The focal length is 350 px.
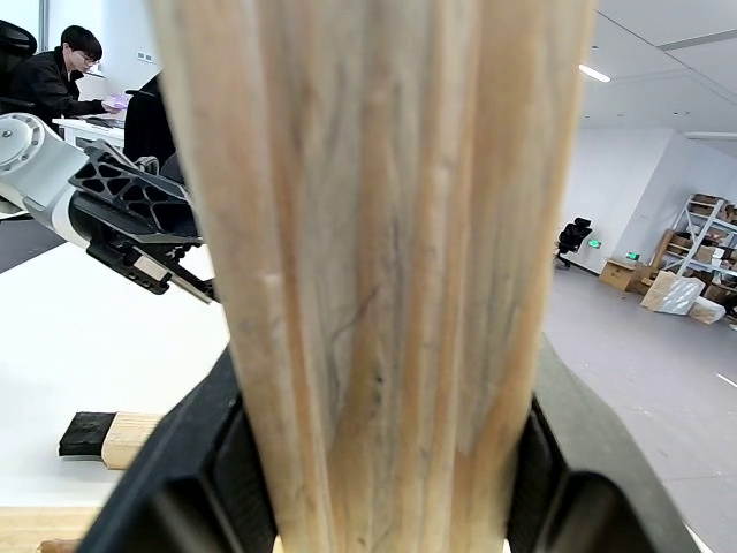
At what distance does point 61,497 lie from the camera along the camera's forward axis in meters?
0.220

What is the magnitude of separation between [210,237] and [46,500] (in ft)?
0.932

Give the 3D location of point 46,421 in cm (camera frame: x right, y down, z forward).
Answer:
(-25.4, 9.7, 26.5)

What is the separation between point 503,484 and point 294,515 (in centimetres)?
3.8

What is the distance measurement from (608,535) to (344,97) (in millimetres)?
61

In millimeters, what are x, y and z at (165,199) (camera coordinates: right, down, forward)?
(-127, -56, 207)

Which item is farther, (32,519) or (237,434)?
(32,519)

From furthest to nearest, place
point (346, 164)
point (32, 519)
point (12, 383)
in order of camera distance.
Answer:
point (12, 383), point (32, 519), point (346, 164)

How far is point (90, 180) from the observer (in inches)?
8.38

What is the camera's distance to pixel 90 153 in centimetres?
22.6

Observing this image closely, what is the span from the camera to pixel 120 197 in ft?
0.666

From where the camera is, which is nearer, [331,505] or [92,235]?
[331,505]

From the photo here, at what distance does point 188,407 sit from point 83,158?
25.7 centimetres

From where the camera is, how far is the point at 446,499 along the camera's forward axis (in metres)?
0.062

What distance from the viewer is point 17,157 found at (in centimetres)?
23.3

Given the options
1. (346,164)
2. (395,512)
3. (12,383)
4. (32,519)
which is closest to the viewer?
(346,164)

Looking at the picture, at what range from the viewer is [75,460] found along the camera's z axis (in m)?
0.244

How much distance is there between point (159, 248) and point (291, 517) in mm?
206

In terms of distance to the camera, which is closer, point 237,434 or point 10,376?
point 237,434

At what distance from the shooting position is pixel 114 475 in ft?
0.796

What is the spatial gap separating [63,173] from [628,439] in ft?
1.038

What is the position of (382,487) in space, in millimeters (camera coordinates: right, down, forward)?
(1, 34, 61)

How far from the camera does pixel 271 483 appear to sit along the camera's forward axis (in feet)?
0.202
